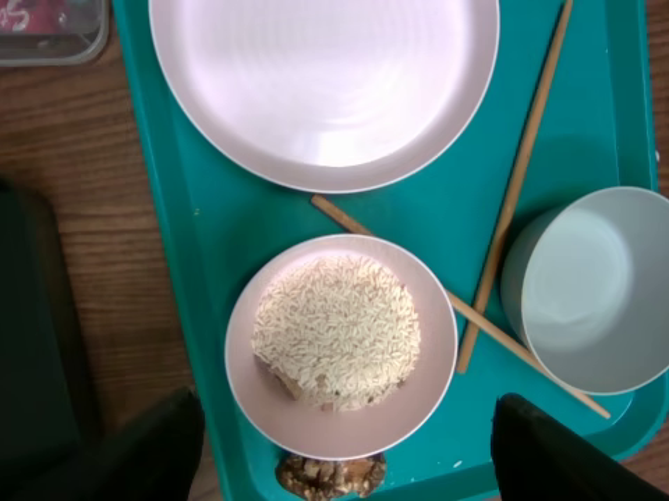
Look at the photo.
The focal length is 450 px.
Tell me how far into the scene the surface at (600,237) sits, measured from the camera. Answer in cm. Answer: Approximately 28.7 centimeters.
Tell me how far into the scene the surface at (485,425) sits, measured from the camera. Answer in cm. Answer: Approximately 29.7 centimeters.
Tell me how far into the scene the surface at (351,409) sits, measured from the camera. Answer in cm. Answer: Approximately 26.6 centimeters.
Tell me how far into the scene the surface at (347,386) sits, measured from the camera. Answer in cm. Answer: Approximately 26.3 centimeters.
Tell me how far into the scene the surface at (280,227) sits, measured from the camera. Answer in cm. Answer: Approximately 26.6 centimeters.
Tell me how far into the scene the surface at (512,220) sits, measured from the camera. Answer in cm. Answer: Approximately 28.3 centimeters.
